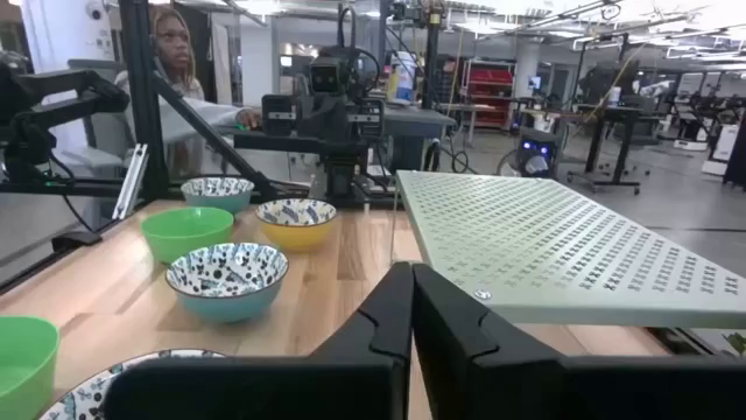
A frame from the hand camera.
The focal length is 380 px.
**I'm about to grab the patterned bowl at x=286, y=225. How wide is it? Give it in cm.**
Maybe 10.2 centimeters.

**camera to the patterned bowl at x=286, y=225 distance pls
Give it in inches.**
Looks like 21.3 inches.

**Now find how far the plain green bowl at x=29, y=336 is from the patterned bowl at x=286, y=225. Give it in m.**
Estimated: 0.295 meters.

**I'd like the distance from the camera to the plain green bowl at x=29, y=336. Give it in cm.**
The depth is 30.6 centimeters.

